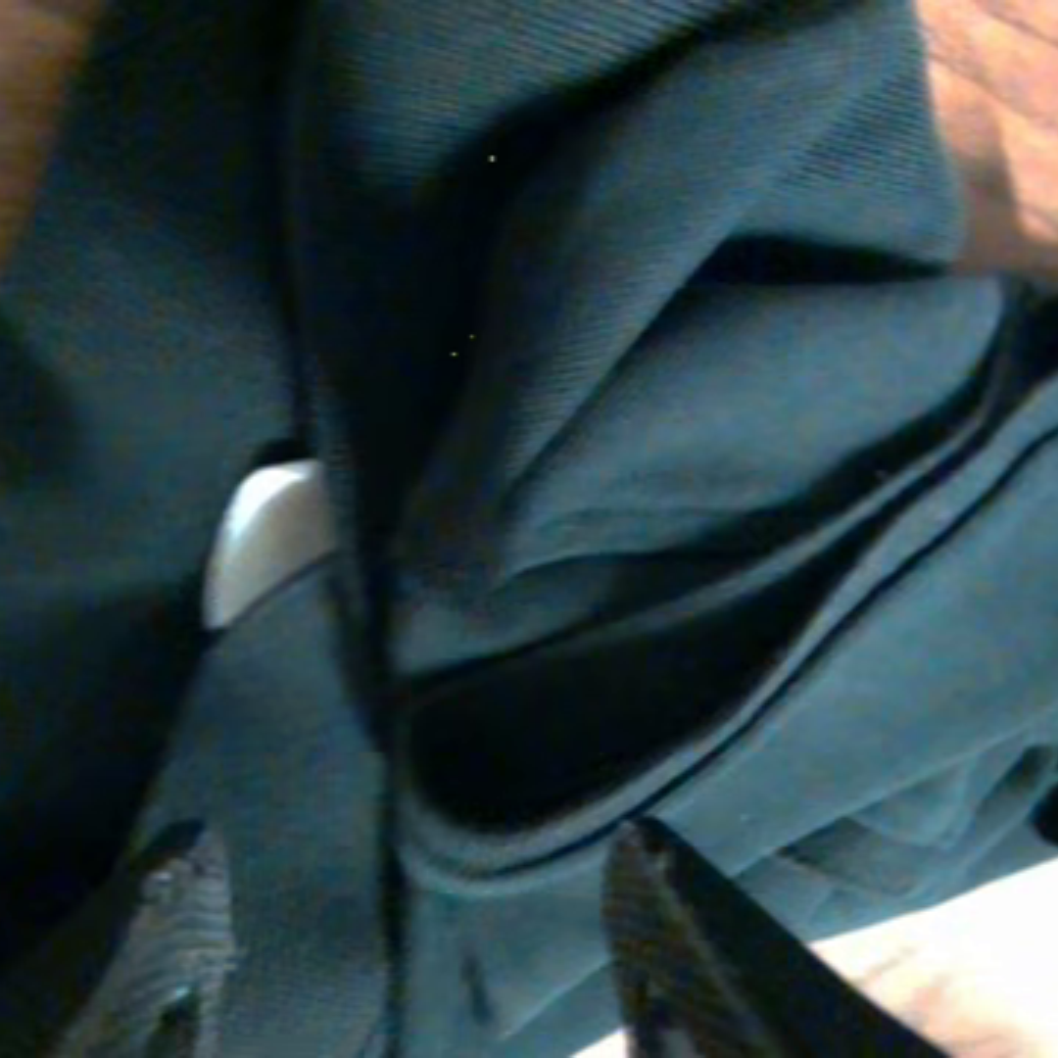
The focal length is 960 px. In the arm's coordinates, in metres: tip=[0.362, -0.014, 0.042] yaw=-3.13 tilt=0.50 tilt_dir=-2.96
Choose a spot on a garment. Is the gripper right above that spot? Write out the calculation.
Garment: at (839, 574)
Going straight down, the gripper lands at: (254, 660)
Gap right in the picture ≈ 0.084 m
Gap up in the picture ≈ 0.007 m
Picture right, in the arm's axes = (cos(yaw), sin(yaw)) = (cos(-3.13), sin(-3.13)) = (-1.000, -0.012)
Picture up, in the arm's axes = (-sin(yaw), cos(yaw)) = (0.012, -1.000)
Move = gap right × picture right + gap up × picture up = 0.084 × (-1.000, -0.012) + 0.007 × (0.012, -1.000) = (-0.084, -0.008) m
Goal = tip + move = (0.362, -0.014) + (-0.084, -0.008) = (0.278, -0.022) m
Length of the move = √((-0.084)² + (-0.008)²) = 0.084 m
Lined up (within 0.02 m)? 0.084 ≥ 0.02, so no
